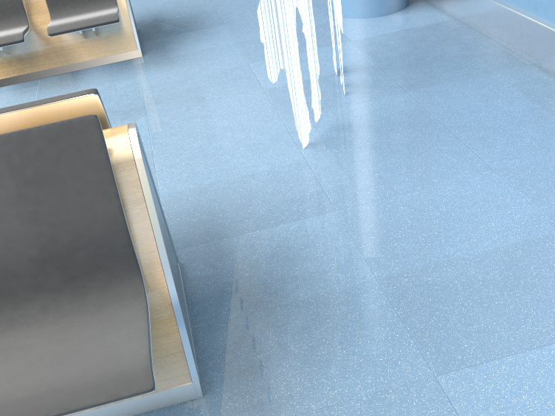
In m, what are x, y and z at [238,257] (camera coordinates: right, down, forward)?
(-0.16, 0.20, 2.65)

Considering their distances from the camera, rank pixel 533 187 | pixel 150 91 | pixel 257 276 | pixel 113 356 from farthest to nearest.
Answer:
pixel 150 91 → pixel 533 187 → pixel 257 276 → pixel 113 356

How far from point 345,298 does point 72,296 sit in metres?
0.96

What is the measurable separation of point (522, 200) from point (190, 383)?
1.55 meters

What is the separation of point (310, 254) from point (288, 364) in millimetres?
574

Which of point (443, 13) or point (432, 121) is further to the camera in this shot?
point (443, 13)

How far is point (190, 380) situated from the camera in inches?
80.6

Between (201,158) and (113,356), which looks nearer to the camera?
(113,356)

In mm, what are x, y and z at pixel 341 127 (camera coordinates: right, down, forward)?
(338, -425, 3476)

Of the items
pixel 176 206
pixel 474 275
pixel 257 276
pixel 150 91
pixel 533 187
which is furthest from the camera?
pixel 150 91

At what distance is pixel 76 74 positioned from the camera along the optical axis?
478cm

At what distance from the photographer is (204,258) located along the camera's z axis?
267 cm

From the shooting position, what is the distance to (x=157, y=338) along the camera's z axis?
2002 millimetres

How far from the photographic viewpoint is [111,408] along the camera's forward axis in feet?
6.62

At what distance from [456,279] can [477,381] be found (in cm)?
47

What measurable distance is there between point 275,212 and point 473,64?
5.92ft

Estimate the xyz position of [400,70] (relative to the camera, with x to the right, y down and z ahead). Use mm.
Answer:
(750, -841, 4009)

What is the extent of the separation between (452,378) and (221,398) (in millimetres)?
708

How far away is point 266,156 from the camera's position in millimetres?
3329

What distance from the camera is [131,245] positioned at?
187 cm

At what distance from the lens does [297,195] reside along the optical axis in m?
2.98

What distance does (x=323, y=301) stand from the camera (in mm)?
2362

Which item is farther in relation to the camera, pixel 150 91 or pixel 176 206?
pixel 150 91
